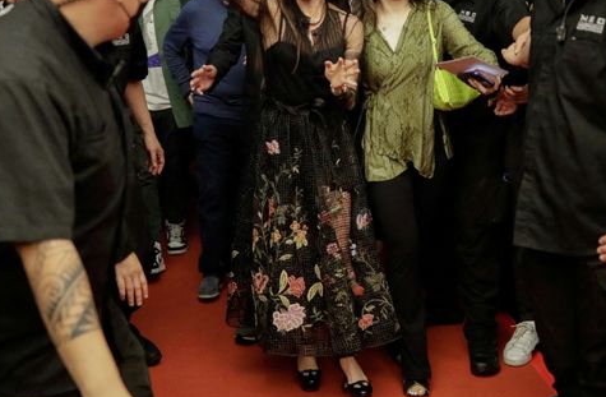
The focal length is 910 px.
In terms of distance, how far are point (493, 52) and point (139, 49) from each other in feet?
4.91

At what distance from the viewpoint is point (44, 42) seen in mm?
1600

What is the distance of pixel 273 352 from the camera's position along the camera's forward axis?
3509 millimetres

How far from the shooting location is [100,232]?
5.66 feet

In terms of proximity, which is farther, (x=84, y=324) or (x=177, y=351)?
(x=177, y=351)

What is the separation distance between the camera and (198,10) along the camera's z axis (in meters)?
4.57

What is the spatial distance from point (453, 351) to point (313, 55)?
1.43 meters

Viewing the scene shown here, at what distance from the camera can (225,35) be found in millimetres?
3766

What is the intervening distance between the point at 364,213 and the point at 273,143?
1.44ft

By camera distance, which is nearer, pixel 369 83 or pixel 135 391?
pixel 135 391

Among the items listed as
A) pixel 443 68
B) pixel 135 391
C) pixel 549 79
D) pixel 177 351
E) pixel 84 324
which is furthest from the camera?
pixel 177 351

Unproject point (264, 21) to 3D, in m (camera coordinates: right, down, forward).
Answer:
(-0.15, -0.69, 3.50)

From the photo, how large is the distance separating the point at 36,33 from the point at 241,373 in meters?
2.44

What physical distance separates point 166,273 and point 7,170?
352cm

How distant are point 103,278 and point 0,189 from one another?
14.2 inches

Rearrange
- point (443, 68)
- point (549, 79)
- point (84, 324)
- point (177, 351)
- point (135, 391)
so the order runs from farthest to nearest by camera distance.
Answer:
point (177, 351) → point (443, 68) → point (549, 79) → point (135, 391) → point (84, 324)

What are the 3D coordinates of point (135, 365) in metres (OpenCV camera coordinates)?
(-0.36, 0.36, 1.99)

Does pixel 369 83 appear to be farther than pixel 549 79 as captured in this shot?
Yes

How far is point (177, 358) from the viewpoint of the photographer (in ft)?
13.0

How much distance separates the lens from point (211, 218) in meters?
4.63

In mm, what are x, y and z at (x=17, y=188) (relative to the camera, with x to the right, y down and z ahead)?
(-473, -17, 1488)

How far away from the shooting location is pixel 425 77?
3557mm

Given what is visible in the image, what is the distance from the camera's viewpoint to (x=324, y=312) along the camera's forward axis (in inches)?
138
